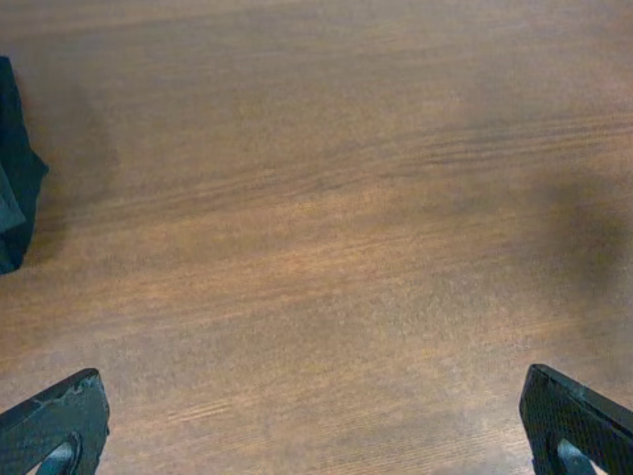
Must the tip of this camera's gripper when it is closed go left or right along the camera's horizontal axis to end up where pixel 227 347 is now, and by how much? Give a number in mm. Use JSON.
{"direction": "left", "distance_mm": 69}

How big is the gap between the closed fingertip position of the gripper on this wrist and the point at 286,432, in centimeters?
24.1

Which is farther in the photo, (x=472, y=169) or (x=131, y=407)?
(x=472, y=169)

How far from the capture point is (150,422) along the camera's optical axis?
309mm

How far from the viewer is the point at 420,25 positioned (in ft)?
1.688

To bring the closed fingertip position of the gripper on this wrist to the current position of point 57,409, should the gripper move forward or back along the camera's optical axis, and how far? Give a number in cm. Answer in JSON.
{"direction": "back", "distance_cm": 1.8}

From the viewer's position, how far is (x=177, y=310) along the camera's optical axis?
0.347 metres

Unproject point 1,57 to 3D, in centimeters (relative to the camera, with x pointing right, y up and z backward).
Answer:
(-32.8, 18.8, -44.4)

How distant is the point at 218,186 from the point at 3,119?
19.9cm

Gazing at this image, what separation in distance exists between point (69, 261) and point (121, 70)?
8.95 inches

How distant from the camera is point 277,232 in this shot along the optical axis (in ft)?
1.253

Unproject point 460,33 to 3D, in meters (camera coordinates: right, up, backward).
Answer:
(0.173, 0.245, -0.511)

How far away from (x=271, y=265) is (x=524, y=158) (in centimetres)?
27.5

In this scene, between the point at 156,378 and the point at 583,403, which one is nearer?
the point at 583,403

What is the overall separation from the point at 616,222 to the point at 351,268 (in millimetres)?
257

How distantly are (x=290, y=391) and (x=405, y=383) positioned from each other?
0.088 metres

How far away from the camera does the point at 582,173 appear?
422 millimetres

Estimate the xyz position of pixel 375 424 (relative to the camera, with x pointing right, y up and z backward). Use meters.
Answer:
(0.043, -0.137, -0.314)

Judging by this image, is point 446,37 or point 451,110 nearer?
point 451,110

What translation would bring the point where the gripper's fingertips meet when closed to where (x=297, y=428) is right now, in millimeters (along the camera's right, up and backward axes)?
(-13, -105, -216)

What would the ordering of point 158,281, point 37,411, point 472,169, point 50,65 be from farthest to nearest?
point 50,65, point 472,169, point 158,281, point 37,411

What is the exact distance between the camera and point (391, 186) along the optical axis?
408 millimetres

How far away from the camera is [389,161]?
1.383 feet

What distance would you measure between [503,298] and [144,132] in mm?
372

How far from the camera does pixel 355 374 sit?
33.0cm

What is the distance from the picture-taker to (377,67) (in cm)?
48.0

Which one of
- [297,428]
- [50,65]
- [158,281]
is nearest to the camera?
[297,428]
